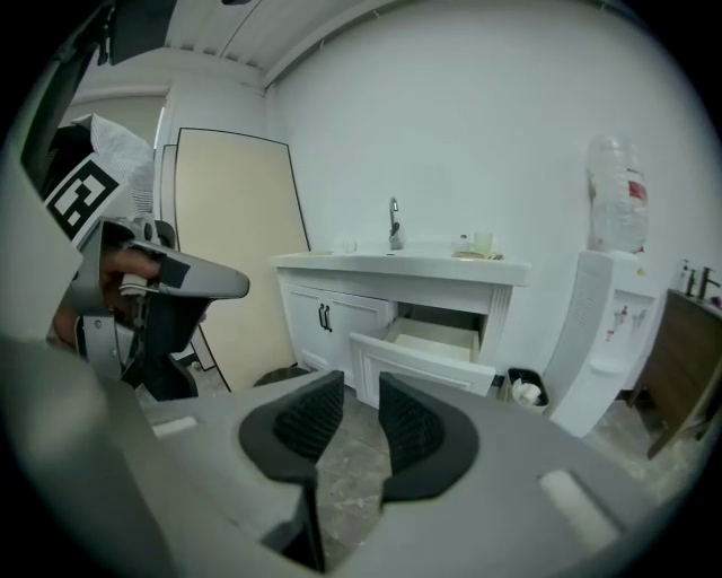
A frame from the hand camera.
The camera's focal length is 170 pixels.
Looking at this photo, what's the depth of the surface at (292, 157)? Depth: 1.165 m.
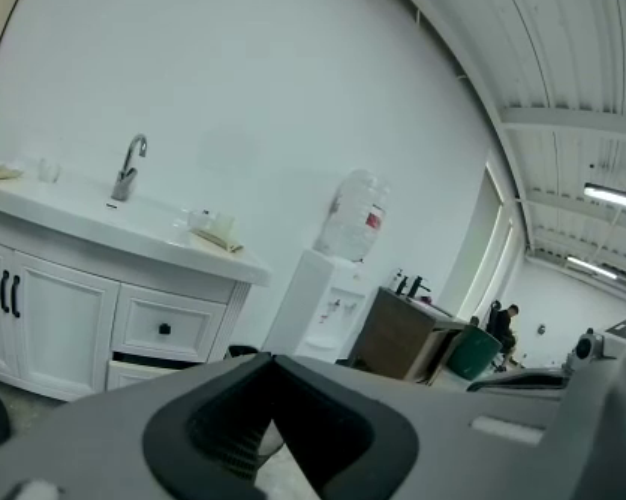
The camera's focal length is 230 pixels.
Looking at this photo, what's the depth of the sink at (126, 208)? Depth: 0.618 m.
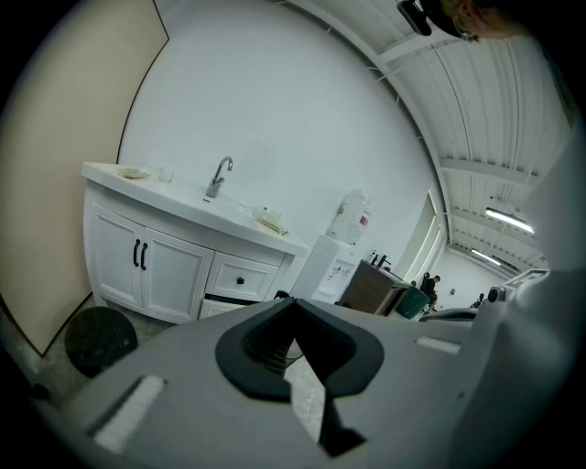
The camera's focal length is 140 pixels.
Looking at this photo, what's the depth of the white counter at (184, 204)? Depth: 0.359 m.
